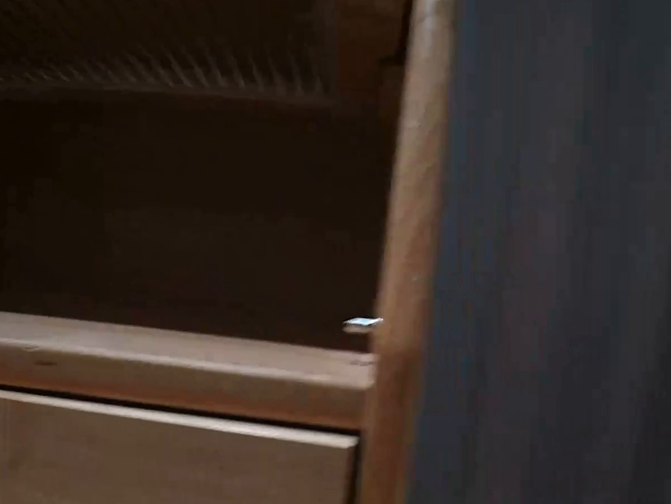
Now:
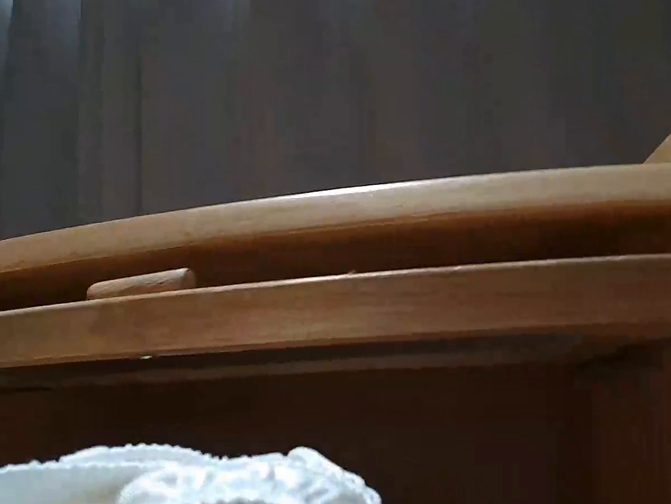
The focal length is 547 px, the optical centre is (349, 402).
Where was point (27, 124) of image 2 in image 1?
out of view
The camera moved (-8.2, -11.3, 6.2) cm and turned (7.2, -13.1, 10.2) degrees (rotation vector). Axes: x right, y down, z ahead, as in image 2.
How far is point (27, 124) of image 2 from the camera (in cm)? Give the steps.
In image 1: out of view, so can't triangulate
Depth by eye ≈ 103.1 cm
